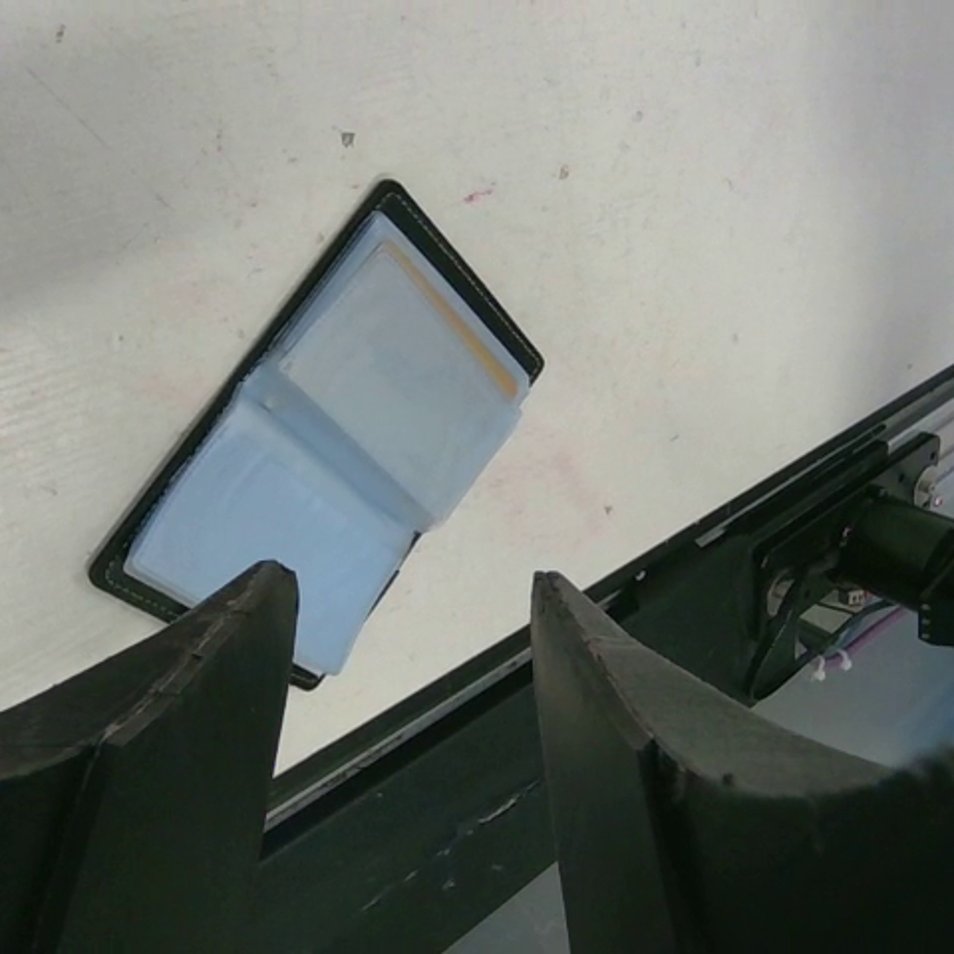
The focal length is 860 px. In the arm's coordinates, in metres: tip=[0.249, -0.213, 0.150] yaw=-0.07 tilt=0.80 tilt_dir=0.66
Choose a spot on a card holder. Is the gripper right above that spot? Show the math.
Card holder: at (338, 448)
Spot straight below the gripper: (135, 398)
Gap right in the picture: about 0.062 m
Gap up in the picture: about -0.026 m
Picture right, in the arm's axes = (cos(yaw), sin(yaw)) = (cos(-0.07), sin(-0.07)) = (0.998, -0.070)
Picture up, in the arm's axes = (-sin(yaw), cos(yaw)) = (0.070, 0.998)
Move = gap right * picture right + gap up * picture up = 0.062 * (0.998, -0.070) + (-0.026) * (0.070, 0.998) = (0.060, -0.030) m
Target = tip + move = (0.249, -0.213) + (0.060, -0.030) = (0.309, -0.243) m
Distance to move = sqrt(0.060^2 + (-0.030)^2) = 0.067 m
Lined up (within 0.02 m)? 0.067 >= 0.02, so no
